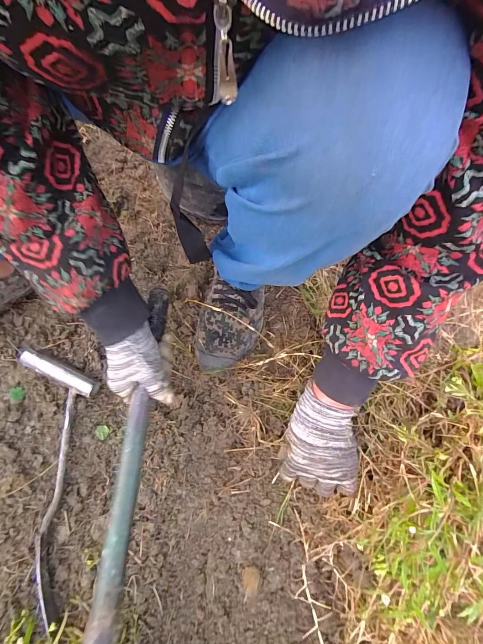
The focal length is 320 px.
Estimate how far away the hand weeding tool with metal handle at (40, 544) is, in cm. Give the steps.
Opposite edges: (26, 349), (46, 631)
Actual size ~ 37.6 cm
Apparent size = sqrt((46 - 26)**2 + (631 - 349)**2) = 283 px
Depth = focal length * actual size / apparent size = 320 * 37.6 / 283 = 42.5 cm
